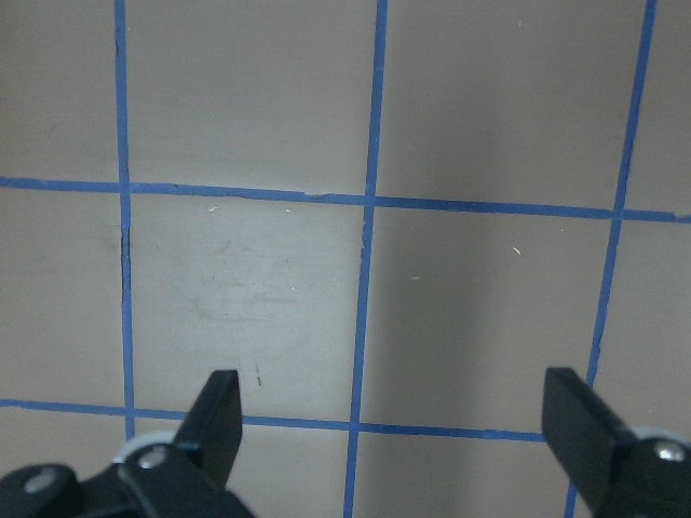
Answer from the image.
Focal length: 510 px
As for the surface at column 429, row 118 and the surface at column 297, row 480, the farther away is the surface at column 297, row 480.
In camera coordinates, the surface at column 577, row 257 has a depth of 50 centimeters.
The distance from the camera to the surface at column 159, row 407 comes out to 54 centimeters.
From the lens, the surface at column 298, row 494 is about 55 centimeters away.
